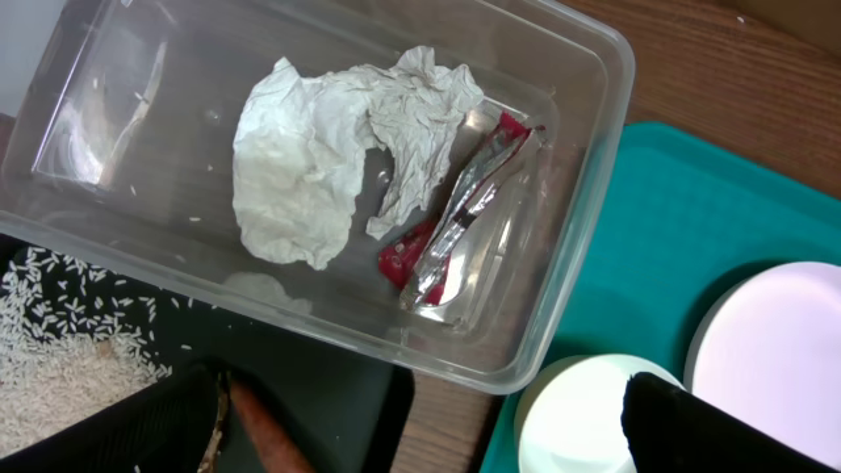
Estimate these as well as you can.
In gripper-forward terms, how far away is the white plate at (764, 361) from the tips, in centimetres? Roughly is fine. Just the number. 18
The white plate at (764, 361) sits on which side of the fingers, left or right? right
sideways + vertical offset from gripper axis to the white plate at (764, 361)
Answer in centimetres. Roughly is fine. right by 27, down by 16
